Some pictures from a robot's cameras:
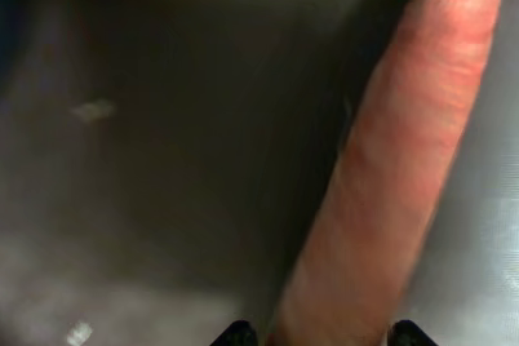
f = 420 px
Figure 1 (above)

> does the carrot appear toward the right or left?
right
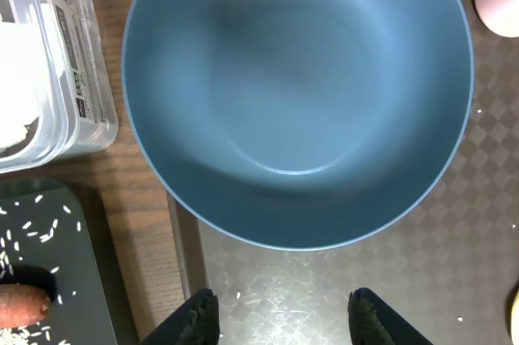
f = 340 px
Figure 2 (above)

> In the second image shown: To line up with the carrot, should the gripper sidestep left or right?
left
